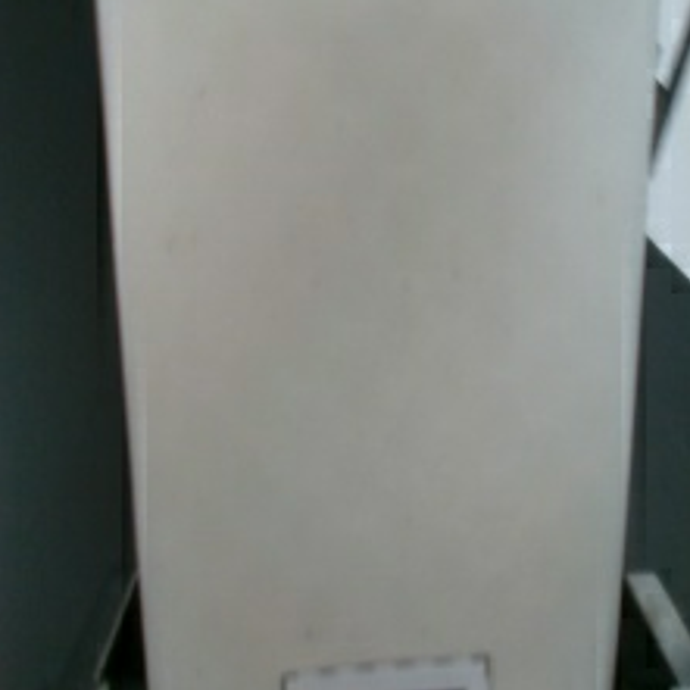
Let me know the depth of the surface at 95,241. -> 163 mm
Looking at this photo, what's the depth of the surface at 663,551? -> 197 mm
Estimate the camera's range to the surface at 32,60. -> 154 mm
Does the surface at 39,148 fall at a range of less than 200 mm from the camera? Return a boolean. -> True
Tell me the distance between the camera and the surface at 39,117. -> 156 mm
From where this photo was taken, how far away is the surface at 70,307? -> 165 mm
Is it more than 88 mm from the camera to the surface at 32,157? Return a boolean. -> True
